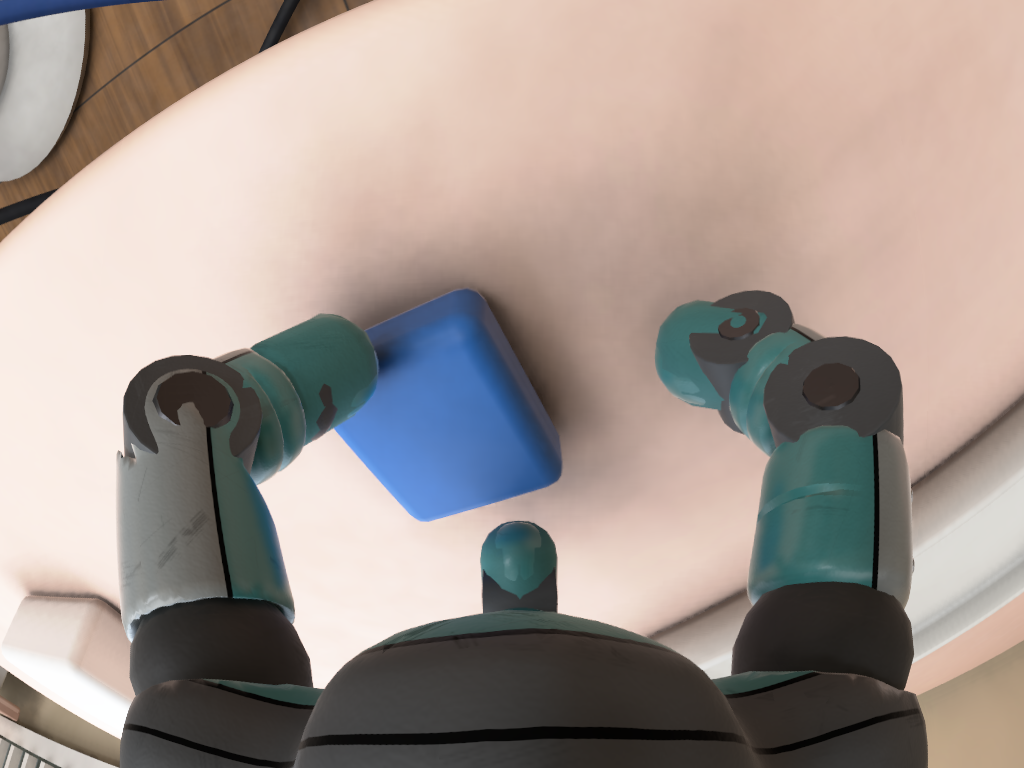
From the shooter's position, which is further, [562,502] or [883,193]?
[562,502]

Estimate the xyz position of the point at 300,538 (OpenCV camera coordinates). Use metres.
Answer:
(-0.085, 0.062, 0.195)

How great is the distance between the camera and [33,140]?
716mm

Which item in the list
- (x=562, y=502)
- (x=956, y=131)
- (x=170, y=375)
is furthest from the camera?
(x=562, y=502)

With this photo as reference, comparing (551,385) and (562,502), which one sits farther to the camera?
(562,502)

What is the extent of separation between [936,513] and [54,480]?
0.394 m

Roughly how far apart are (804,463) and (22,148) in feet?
4.557

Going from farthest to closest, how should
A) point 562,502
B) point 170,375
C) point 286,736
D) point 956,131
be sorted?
point 562,502 → point 956,131 → point 170,375 → point 286,736

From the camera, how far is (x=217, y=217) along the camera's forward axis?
115mm

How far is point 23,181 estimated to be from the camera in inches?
32.28

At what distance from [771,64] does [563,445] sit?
0.402ft

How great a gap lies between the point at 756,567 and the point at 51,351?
213 mm

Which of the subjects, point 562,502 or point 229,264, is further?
point 562,502

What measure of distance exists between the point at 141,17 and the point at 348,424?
111.4 centimetres

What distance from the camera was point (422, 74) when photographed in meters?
0.098

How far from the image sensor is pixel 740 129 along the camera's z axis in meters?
0.105

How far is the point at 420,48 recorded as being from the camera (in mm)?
95

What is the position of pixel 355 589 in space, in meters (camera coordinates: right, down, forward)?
(-0.070, 0.092, 0.219)

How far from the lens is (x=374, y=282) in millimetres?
129

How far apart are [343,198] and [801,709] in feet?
0.415

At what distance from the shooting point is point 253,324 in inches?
5.31

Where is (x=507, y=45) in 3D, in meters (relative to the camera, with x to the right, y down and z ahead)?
(-0.001, -0.071, 0.095)

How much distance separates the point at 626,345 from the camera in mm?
141
